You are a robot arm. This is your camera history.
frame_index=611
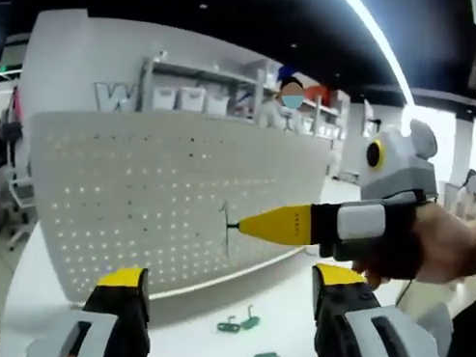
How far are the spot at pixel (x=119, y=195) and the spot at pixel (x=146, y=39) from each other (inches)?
Approximately 113.4 inches
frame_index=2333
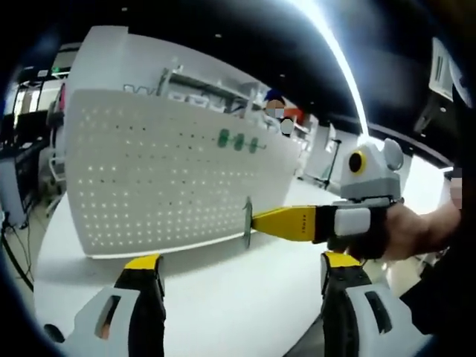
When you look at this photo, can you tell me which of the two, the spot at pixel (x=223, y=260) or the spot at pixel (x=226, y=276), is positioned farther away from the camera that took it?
The spot at pixel (x=223, y=260)
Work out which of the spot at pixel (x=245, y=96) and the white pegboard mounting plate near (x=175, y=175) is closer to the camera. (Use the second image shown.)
The white pegboard mounting plate near (x=175, y=175)
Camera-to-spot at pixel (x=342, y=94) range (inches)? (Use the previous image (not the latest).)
Approximately 174.2 inches
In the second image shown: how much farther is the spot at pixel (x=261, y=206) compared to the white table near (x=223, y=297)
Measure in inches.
Approximately 11.1 inches
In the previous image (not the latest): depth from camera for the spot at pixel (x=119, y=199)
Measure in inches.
Approximately 11.2 inches
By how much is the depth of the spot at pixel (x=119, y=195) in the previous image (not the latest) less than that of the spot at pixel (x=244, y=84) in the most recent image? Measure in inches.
101.6 inches
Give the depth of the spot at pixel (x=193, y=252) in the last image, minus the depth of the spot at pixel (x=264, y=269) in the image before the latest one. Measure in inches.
-5.0 inches
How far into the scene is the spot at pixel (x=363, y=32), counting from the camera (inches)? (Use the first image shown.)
Approximately 81.4 inches
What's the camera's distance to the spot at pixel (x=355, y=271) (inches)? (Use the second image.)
Approximately 2.7 inches
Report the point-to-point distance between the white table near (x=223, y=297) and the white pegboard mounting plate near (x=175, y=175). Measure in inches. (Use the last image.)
Approximately 11.6 inches
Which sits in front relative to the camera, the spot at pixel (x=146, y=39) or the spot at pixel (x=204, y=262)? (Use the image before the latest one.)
The spot at pixel (x=204, y=262)
